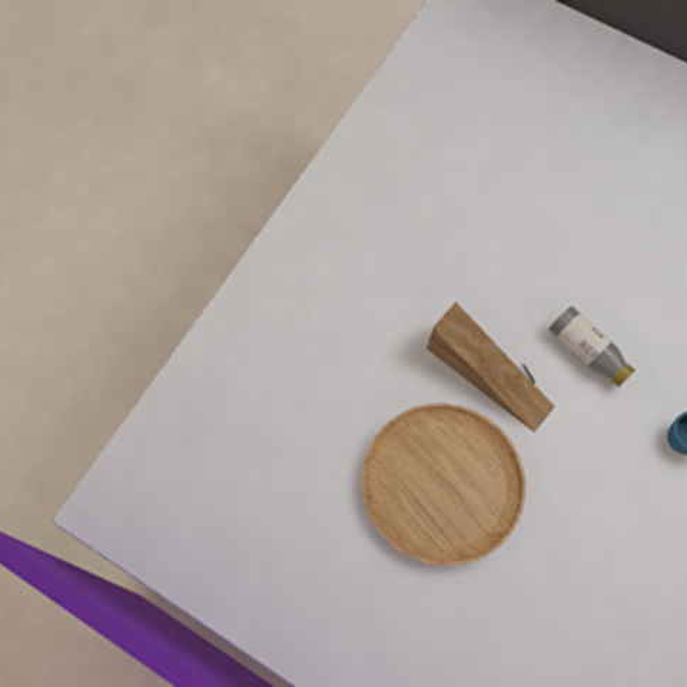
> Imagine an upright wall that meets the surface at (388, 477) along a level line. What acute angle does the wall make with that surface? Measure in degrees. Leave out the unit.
90
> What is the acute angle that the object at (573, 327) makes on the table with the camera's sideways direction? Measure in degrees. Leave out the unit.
47
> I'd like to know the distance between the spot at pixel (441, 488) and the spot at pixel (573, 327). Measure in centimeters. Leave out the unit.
26
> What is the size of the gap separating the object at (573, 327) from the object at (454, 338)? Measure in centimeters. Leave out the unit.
7
